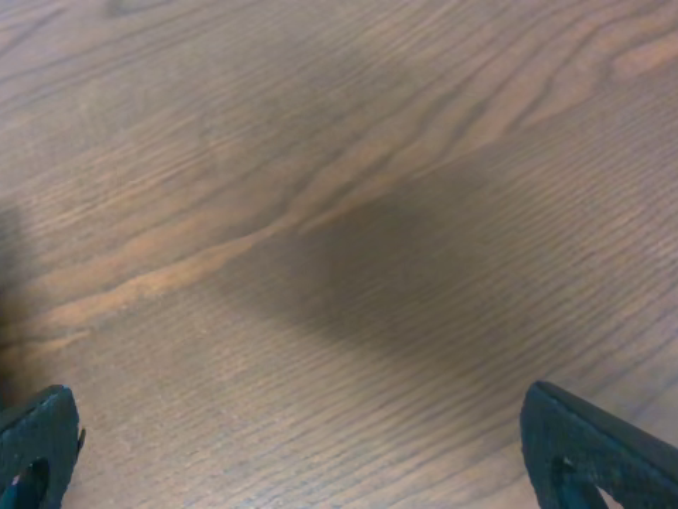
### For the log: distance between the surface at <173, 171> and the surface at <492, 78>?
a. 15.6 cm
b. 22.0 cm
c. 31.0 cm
b

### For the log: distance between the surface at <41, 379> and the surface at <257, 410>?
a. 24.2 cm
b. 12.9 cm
b

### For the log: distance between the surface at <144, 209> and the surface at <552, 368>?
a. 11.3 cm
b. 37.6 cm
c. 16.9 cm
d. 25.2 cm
d

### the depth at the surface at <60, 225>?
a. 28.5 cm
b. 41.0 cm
a

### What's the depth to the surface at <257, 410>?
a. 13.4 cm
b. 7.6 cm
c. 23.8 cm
c

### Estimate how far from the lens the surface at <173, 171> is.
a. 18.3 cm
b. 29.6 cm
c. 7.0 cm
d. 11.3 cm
b

